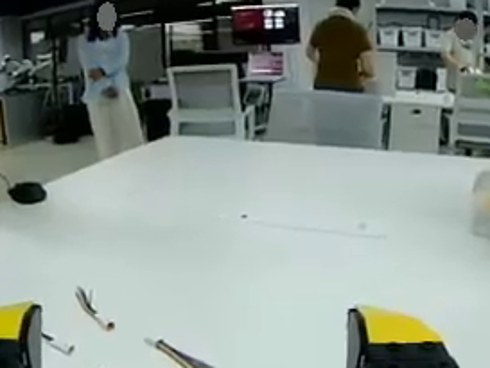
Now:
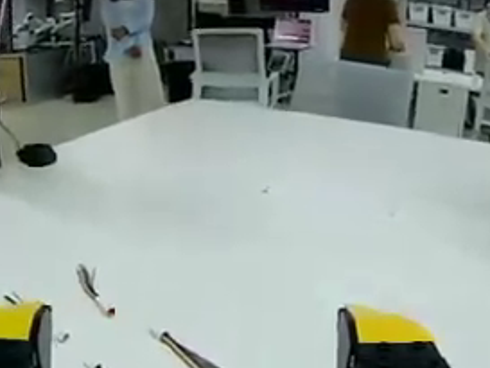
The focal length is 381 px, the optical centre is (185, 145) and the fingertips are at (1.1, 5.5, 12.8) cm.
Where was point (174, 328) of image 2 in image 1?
[168, 336]
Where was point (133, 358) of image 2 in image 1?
[132, 362]
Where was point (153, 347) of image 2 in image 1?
[150, 353]
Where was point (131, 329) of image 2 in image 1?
[129, 339]
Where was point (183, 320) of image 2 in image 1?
[177, 326]
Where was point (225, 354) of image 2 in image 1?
[216, 354]
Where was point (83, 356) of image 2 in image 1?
[86, 363]
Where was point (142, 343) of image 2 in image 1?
[140, 350]
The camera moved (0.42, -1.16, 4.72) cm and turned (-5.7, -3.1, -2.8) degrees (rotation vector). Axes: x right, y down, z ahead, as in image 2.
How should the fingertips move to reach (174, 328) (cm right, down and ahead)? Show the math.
Match in image 1: (168, 336)
Lens distortion: too large to triangulate
Depth ~ 32.6 cm
Right of the camera ~ -1.0 cm
Down from the camera ~ 17.1 cm
From the fingertips = (right, down, depth) - fingertips = (-1.0, 17.1, 32.6) - (1.1, 5.5, 12.8) = (-2.1, 11.6, 19.8) cm
Between the fingers? no
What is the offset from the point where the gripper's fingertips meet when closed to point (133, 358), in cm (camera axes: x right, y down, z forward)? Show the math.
Match in image 1: (132, 362)
Lens distortion: too large to triangulate
Depth ~ 29.1 cm
Right of the camera ~ -4.5 cm
Down from the camera ~ 18.4 cm
From the fingertips = (right, down, depth) - fingertips = (-4.5, 18.4, 29.1) - (1.1, 5.5, 12.8) = (-5.6, 12.9, 16.3) cm
Between the fingers? no
